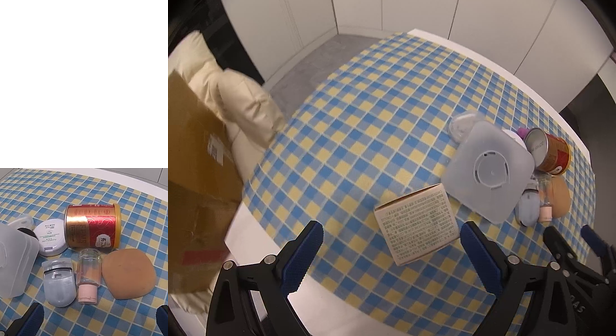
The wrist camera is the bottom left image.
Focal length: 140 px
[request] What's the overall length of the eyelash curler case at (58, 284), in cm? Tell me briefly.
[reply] Probably 5.5 centimetres.
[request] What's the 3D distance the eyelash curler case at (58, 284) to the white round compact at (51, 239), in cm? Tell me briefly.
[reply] 6.0 centimetres
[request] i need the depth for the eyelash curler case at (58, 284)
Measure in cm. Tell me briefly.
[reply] Somewhere near 15.1 centimetres.
